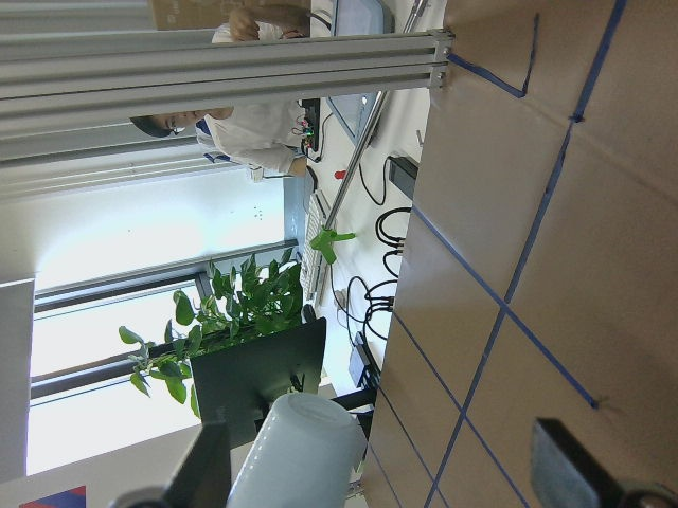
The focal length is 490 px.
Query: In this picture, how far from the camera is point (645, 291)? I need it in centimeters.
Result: 43.9 cm.
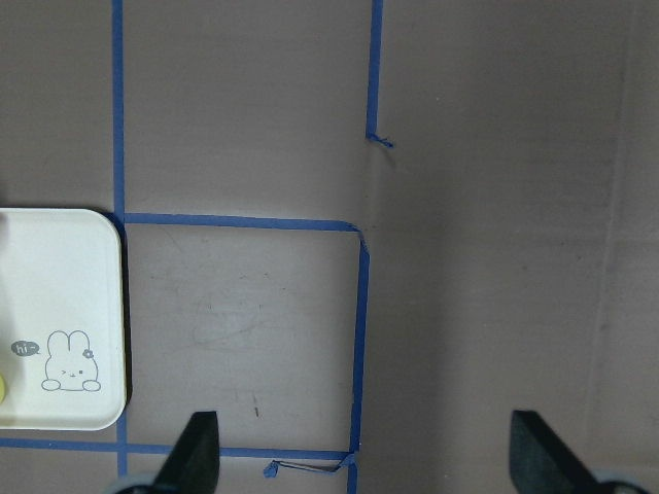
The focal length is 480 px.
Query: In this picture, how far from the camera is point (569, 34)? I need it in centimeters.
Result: 44.6 cm.
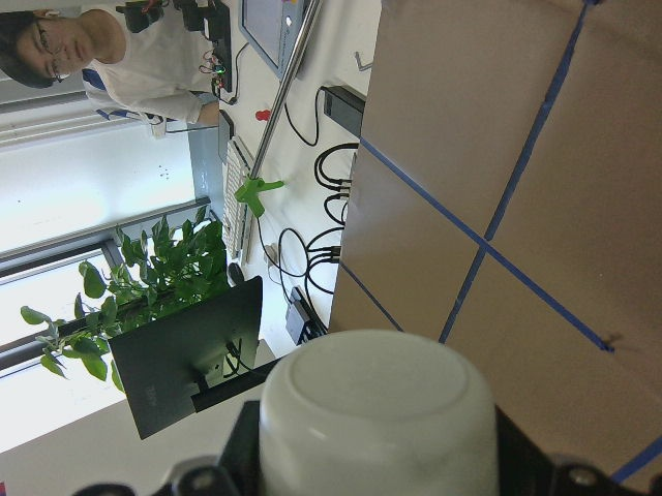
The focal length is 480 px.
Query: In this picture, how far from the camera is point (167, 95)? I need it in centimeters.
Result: 149.9 cm.
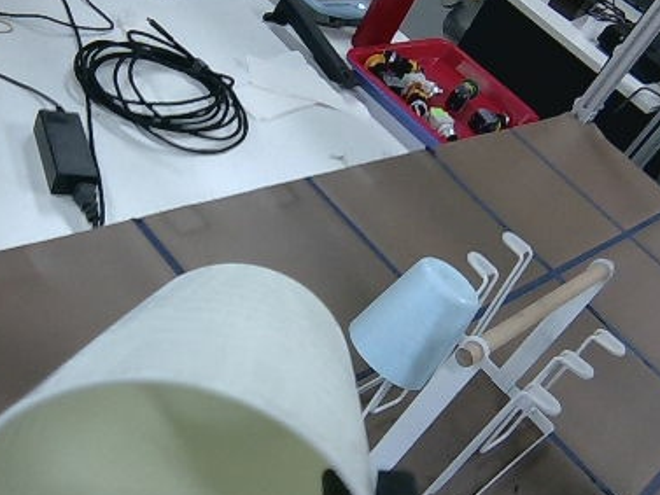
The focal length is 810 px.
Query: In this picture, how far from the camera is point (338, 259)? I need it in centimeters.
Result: 84.3 cm.
